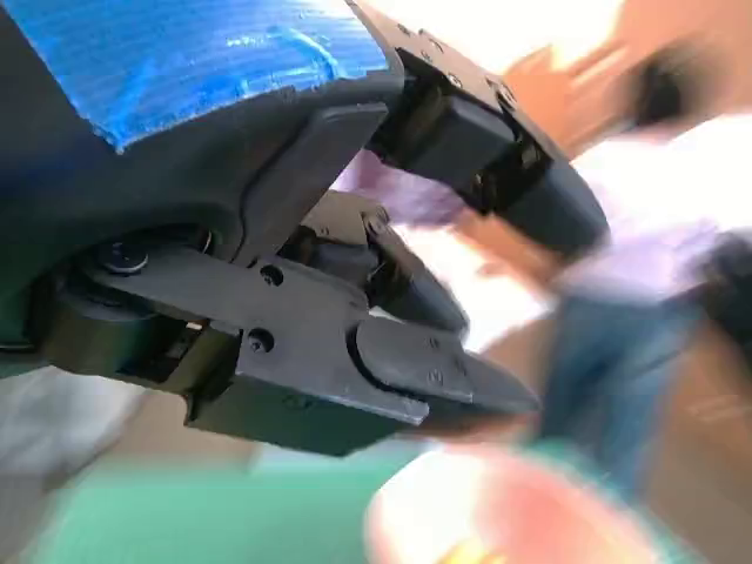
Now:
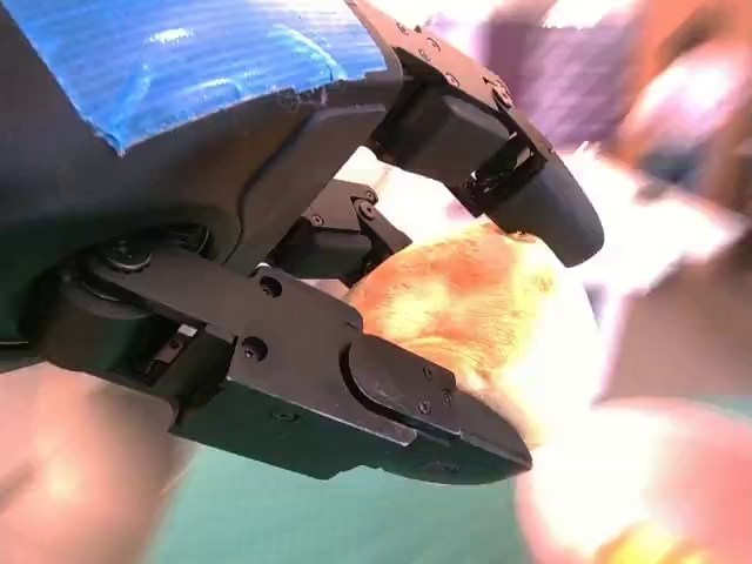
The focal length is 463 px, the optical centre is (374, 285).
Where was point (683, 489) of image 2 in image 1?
[489, 521]
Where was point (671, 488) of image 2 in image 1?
[481, 521]
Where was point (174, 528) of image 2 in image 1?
out of view
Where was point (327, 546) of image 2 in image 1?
out of view
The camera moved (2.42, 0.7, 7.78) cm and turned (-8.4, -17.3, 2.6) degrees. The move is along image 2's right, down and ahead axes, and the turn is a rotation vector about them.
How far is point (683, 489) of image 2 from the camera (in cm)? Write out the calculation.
Match in image 1: (489, 521)
Lens distortion: small
With the camera's turn undone = (489, 521) rotated by (8.4, 17.3, -2.6) degrees = (652, 456)
Parallax in y = 456 - 489 = -33 px
Pixels from centre = 456 - 285 = 171 px
Depth = (focal length * move down - pixels from centre * move ahead) / parallax = (463 * 0.7 - 171 * 7.78) / (-33) = (324.1 - 1330.38) / (-33) = -1006.28 / (-33) = 30.5 cm
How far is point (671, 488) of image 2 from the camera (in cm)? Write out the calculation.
Match in image 1: (481, 521)
Lens distortion: small
With the camera's turn undone = (481, 521) rotated by (8.4, 17.3, -2.6) degrees = (642, 456)
Parallax in y = 456 - 488 = -32 px
Pixels from centre = 456 - 285 = 171 px
Depth = (focal length * move down - pixels from centre * move ahead) / parallax = (463 * 0.7 - 171 * 7.78) / (-32) = (324.1 - 1330.38) / (-32) = -1006.28 / (-32) = 31.4 cm
